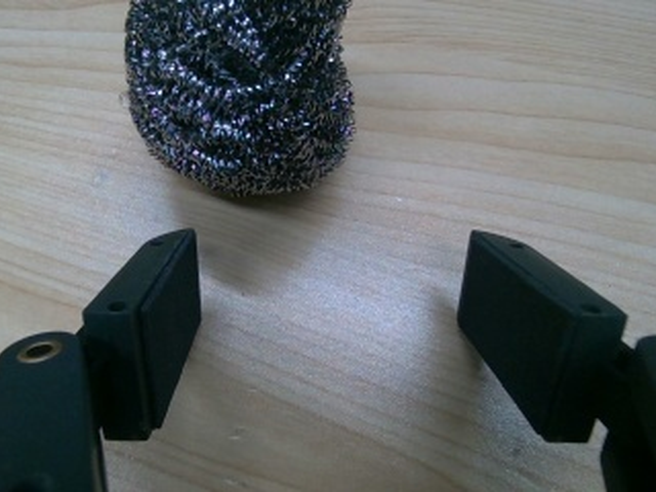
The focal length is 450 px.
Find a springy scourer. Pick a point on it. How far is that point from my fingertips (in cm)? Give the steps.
Where the fingertips would meet: pixel (329, 271), depth: about 11.2 cm
Springy scourer: pixel (242, 89), depth: about 8.9 cm
Forward = object depth - fingertip depth = 8.9 - 11.2 = -2.3 cm
Right of the fingertips: about -1.9 cm
Down from the fingertips: about -3.8 cm
Straight-line distance = sqrt(forward^2 + right^2 + down^2) = sqrt((-2.3)^2 + (-1.9)^2 + (-3.8)^2) = 4.8 cm
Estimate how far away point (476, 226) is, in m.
0.122
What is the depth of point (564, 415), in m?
0.068
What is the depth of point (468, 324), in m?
0.103
